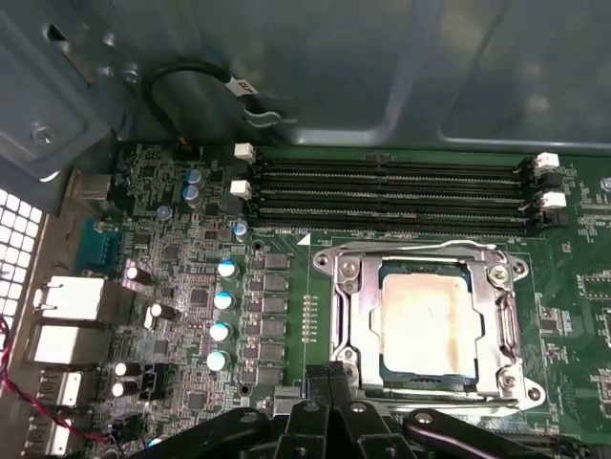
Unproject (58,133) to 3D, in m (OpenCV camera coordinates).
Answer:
(-0.088, -0.036, 0.135)

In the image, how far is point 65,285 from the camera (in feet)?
0.501

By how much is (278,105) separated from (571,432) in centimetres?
19.2

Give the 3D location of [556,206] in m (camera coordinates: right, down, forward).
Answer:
(0.116, -0.013, 0.172)

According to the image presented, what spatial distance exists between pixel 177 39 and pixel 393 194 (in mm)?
119

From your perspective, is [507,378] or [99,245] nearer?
[507,378]

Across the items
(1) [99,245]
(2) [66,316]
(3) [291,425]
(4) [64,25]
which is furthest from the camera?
(1) [99,245]

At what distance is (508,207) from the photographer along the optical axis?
0.186 meters

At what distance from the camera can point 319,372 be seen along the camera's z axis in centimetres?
14.6

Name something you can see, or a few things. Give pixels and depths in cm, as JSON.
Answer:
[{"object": "silver cpu cover", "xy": [360, 316], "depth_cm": 17.0}, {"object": "thin metal lever", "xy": [420, 247], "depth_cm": 17.9}, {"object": "case wall", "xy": [287, 67], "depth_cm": 15.5}]

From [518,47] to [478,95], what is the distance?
27 millimetres

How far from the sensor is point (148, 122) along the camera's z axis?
18.5cm

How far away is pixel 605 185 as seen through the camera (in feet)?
0.630

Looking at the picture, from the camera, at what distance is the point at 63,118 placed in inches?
5.23

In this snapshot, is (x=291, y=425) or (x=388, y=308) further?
(x=388, y=308)

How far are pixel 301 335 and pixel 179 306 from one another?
5.9cm

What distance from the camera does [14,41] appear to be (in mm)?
108

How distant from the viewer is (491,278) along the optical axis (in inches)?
6.82
